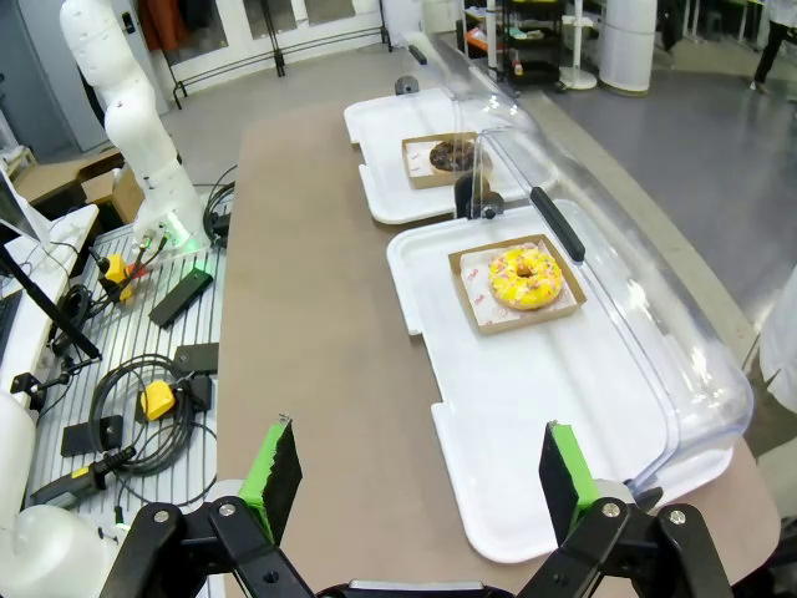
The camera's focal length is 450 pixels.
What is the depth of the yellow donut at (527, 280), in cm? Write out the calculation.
Actual size: about 9.3 cm
Edges: (490, 278), (562, 278)
Size in the image = 562 - 490 = 72 px
Distance from the camera = focal length * actual size / size in the image = 450 * 9.3 / 72 = 58.1 cm
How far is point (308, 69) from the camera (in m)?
3.430
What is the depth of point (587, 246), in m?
0.357
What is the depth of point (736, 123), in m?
2.440
